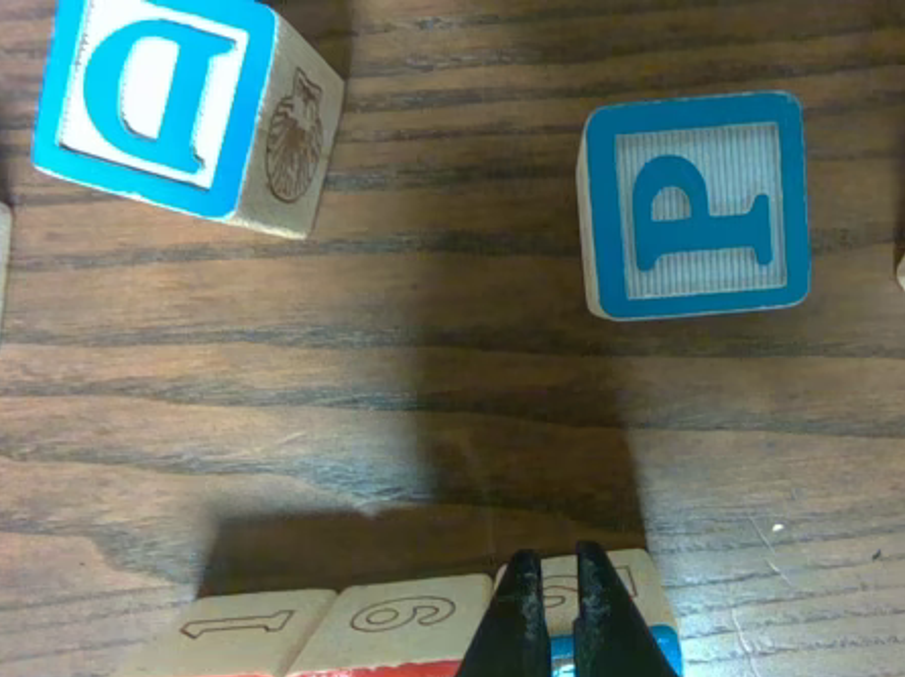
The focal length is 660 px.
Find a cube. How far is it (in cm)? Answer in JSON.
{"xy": [694, 210], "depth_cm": 9.1}
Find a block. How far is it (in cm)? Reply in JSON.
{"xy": [192, 98], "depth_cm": 9.1}
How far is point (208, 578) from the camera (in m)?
0.13
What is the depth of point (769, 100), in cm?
9.0
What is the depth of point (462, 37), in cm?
11.8
